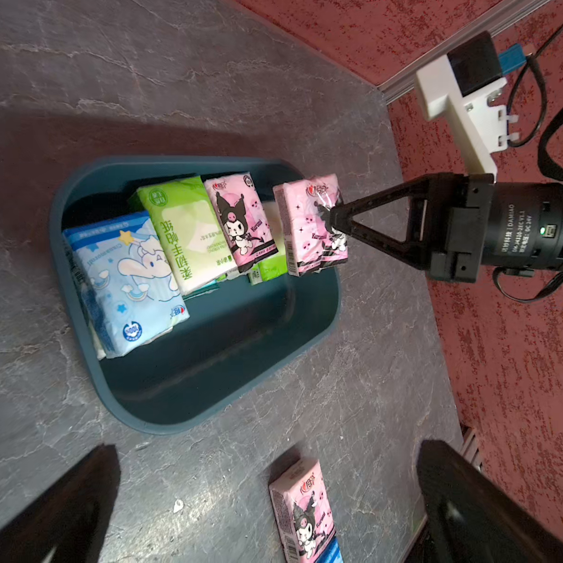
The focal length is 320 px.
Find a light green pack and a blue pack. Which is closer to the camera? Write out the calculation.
Light green pack: at (177, 204), depth ≈ 22.4 cm
Blue pack: at (133, 303), depth ≈ 18.8 cm
Comparison: 18.8 < 22.4
Closer to the camera: blue pack
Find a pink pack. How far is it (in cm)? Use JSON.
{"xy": [231, 190], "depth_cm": 25.9}
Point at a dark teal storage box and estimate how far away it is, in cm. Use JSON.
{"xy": [162, 388], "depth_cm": 24.7}
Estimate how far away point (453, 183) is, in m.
0.214
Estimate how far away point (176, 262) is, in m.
0.216
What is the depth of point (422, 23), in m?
0.561
